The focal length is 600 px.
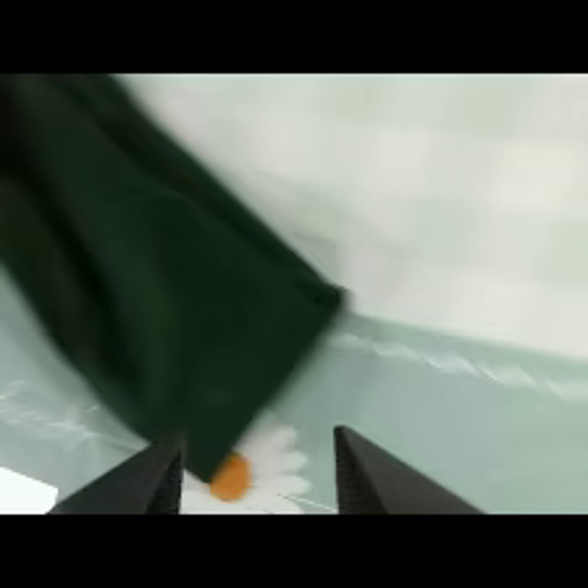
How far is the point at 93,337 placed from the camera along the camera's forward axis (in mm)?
476

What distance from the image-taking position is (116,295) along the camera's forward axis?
458 mm

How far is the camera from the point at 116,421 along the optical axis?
47.9cm

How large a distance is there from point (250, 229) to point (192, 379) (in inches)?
4.63

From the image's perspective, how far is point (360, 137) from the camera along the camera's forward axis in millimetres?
379

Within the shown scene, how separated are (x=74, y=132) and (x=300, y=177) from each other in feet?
0.60

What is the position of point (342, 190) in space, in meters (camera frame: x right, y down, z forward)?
(0.056, -0.088, 0.387)

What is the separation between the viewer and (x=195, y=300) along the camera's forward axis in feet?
1.42

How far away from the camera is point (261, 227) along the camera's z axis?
412mm

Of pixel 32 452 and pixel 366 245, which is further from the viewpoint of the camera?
pixel 32 452

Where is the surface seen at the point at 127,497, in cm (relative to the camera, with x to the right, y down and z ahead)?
(-2.9, 3.9, 13.8)

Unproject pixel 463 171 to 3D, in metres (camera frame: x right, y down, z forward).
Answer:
(0.124, -0.092, 0.359)

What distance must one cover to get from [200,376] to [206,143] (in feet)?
0.55

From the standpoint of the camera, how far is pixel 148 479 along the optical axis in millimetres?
150

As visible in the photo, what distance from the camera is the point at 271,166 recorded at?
40.5cm

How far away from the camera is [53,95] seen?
1.501 feet

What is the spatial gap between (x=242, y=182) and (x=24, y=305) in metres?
0.22

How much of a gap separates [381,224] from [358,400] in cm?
11.6

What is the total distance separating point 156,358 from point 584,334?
0.927 feet

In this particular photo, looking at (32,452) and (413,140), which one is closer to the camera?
(413,140)
